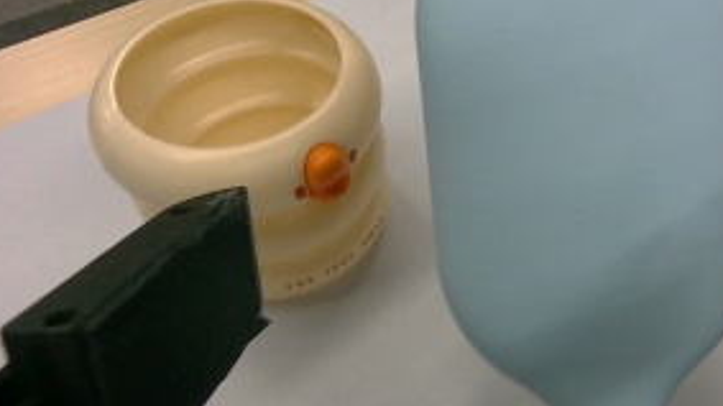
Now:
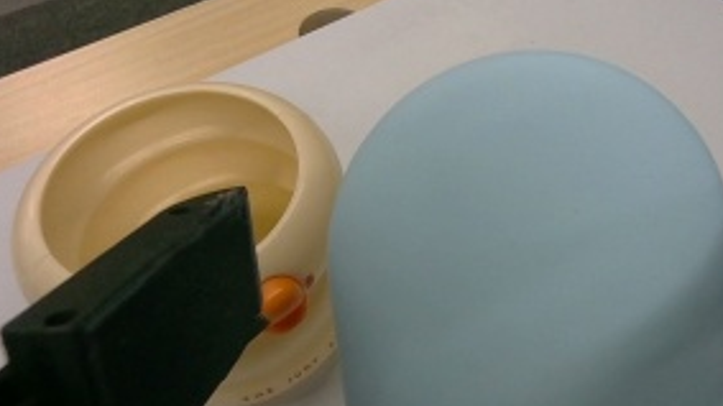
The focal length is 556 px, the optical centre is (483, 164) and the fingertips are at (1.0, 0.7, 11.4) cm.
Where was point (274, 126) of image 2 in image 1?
[316, 39]
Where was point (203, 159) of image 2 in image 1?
[244, 80]
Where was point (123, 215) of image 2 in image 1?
[176, 123]
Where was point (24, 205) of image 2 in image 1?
[95, 110]
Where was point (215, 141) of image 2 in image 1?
[257, 59]
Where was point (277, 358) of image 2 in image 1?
[319, 239]
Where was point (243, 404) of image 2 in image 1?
[286, 295]
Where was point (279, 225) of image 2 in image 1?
[324, 107]
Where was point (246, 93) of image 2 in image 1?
[289, 2]
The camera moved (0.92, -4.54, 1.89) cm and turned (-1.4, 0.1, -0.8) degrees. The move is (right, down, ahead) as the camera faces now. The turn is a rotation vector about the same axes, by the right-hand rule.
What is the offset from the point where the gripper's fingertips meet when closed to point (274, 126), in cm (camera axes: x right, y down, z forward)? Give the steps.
Same point in image 1: (316, 39)
Lens distortion: small
Without the rotation = (316, 39) rotated by (1.4, -0.1, 0.8) degrees = (316, 22)
Shift in y = 22 - 126 = -104 px
Pixels from centre = 22 - 164 = -142 px
Depth = (focal length · move down - pixels from centre · move ahead) / shift = (556 · (-4.54) - (-142) · 1.89) / (-104) = (-2524.24 - (-268.38)) / (-104) = -2255.86 / (-104) = 21.7 cm
Right of the camera = (x - centre x) · depth / focal length = (274 - 483) · 21.7 / 556 = -8.2 cm
Down from the camera = (y - centre y) · depth / focal length = (126 - 164) · 21.7 / 556 = -1.5 cm
From the fingertips = (right, down, depth) - fingertips = (-8.2, -1.5, 21.7) - (1.0, 0.7, 11.4) = (-9.2, -2.2, 10.3) cm
Is that point where the fingertips would close? no
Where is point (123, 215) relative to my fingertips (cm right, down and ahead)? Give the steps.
Same point in image 1: (176, 123)
Lens distortion: small
Without the rotation = (176, 123) rotated by (1.4, -0.1, 0.8) degrees = (175, 105)
Shift in y = 105 - 215 = -110 px
Pixels from centre = 105 - 164 = -59 px
Depth = (focal length · move down - pixels from centre · move ahead) / shift = (556 · (-4.54) - (-59) · 1.89) / (-110) = (-2524.24 - (-111.51)) / (-110) = -2412.73 / (-110) = 21.9 cm
Right of the camera ≈ -14.3 cm
Down from the camera ≈ 2.1 cm
From the fingertips = (right, down, depth) - fingertips = (-14.3, 2.1, 21.9) - (1.0, 0.7, 11.4) = (-15.3, 1.4, 10.5) cm
Is that point where the fingertips would close? no
